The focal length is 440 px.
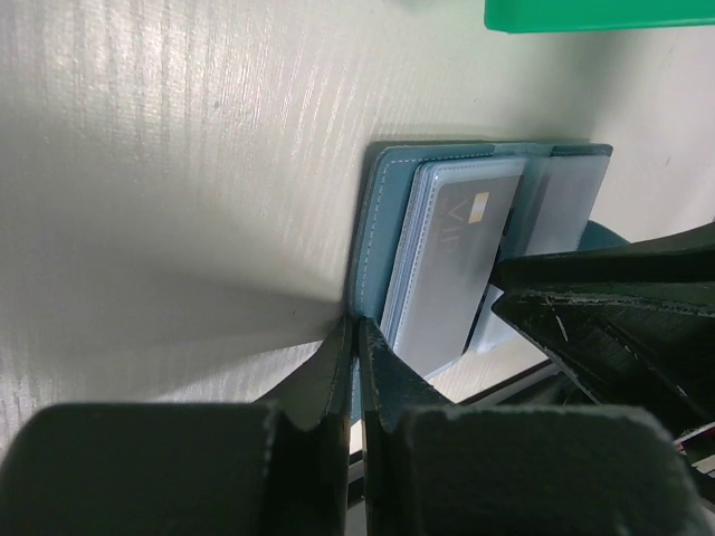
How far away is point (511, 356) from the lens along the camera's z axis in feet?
0.945

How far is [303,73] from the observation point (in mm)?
97

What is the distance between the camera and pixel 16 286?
3.09 inches

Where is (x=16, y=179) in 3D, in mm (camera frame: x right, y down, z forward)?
(-57, -16, 72)

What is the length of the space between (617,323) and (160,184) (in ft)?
0.513

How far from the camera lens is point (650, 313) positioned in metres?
0.154

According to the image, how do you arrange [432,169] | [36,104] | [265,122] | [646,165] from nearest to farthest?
[36,104] < [265,122] < [432,169] < [646,165]

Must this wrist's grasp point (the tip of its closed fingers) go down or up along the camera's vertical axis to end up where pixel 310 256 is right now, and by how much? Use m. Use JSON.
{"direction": "up", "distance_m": 0.022}

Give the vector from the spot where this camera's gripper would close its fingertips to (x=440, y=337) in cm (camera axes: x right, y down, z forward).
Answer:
(3.4, 0.9, 3.2)

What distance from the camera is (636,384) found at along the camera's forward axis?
0.533ft

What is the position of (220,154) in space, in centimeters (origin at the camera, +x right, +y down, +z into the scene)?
(-3.0, -2.6, 9.3)

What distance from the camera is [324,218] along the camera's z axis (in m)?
0.122

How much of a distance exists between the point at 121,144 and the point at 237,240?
0.111 feet

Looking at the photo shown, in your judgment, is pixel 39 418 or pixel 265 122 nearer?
pixel 39 418

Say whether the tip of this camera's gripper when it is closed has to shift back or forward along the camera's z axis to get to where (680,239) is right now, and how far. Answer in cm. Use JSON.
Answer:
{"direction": "forward", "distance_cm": 2.0}

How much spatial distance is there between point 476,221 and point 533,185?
0.036m

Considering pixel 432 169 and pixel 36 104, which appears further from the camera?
pixel 432 169

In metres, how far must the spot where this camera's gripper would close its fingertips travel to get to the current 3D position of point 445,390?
0.106

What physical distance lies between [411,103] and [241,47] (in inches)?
2.11

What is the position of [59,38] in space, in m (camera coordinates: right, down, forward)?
(-0.047, -0.037, 0.067)

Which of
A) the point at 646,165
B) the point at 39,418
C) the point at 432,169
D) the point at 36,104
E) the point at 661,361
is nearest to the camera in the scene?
the point at 39,418

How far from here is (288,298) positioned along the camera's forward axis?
0.416ft

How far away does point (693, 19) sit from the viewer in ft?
0.269

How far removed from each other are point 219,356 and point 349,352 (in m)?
0.036

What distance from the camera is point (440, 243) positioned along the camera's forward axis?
0.149m

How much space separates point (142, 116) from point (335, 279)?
0.237 feet
